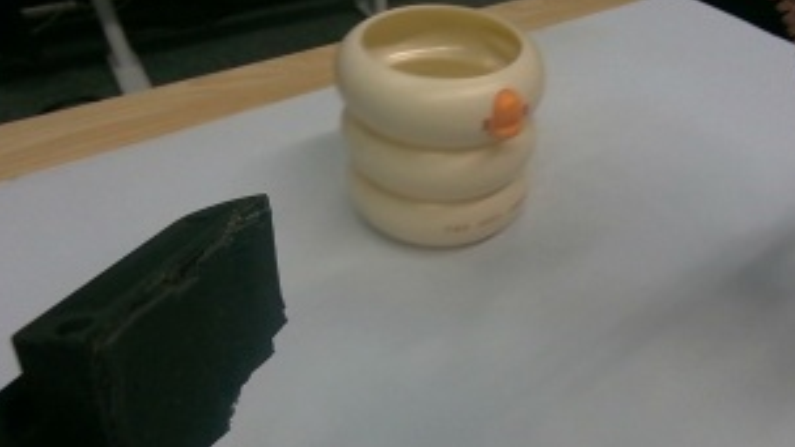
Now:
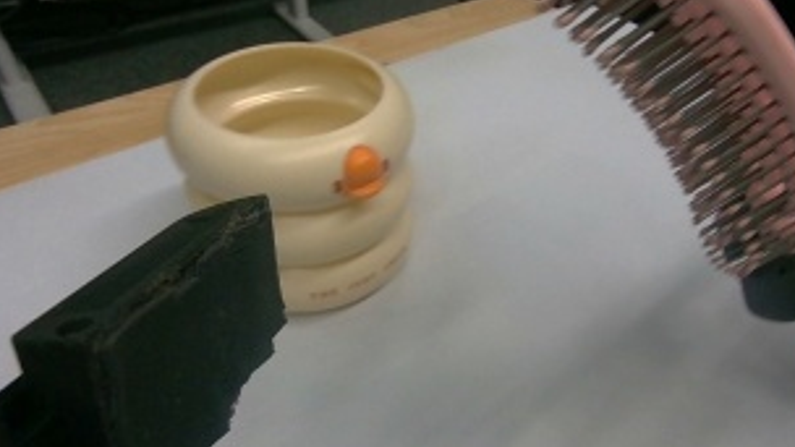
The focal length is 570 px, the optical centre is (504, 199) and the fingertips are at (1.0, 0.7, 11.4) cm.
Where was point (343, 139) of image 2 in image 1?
[492, 83]
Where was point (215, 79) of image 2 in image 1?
[375, 32]
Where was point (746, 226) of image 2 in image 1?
out of view
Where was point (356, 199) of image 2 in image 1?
[497, 140]
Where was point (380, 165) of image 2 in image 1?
[521, 109]
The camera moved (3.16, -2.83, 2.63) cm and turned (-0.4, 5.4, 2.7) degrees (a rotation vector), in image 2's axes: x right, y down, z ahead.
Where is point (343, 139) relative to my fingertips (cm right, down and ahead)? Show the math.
Match in image 1: (492, 83)
Lens distortion: small
Corrected for the turn = (492, 83) rotated by (0.4, -5.4, -2.7) degrees = (432, 80)
Parallax in x = 432 − 343 = 89 px
Pixels from centre = 432 − 504 = -72 px
Depth = (focal length × move right − pixels from centre × move ahead) ÷ parallax = (570 × 3.16 − (-72) × 2.63) ÷ 89 = (1801.2 − (-189.36)) ÷ 89 = 1990.56 ÷ 89 = 22.4 cm
Right of the camera = (x − centre x) × depth ÷ focal length = (343 − 504) × 22.4 ÷ 570 = -6.3 cm
Down from the camera = (y − centre y) × depth ÷ focal length = (139 − 199) × 22.4 ÷ 570 = -2.4 cm
From the fingertips = (right, down, depth) − fingertips = (-6.3, -2.4, 22.4) − (1.0, 0.7, 11.4) = (-7.3, -3.1, 11.0) cm
Between the fingers? no
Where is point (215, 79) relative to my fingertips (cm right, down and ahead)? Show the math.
Match in image 1: (375, 32)
Lens distortion: small
Corrected for the turn = (375, 32) rotated by (0.4, -5.4, -2.7) degrees = (309, 31)
Parallax in x = 309 − 215 = 94 px
Pixels from centre = 309 − 504 = -195 px
Depth = (focal length × move right − pixels from centre × move ahead) ÷ parallax = (570 × 3.16 − (-195) × 2.63) ÷ 94 = (1801.2 − (-512.85)) ÷ 94 = 2314.05 ÷ 94 = 24.6 cm
Right of the camera = (x − centre x) × depth ÷ focal length = (215 − 504) × 24.6 ÷ 570 = -12.5 cm
Down from the camera = (y − centre y) × depth ÷ focal length = (79 − 199) × 24.6 ÷ 570 = -5.2 cm
From the fingertips = (right, down, depth) − fingertips = (-12.5, -5.2, 24.6) − (1.0, 0.7, 11.4) = (-13.5, -5.9, 13.2) cm
Between the fingers? no
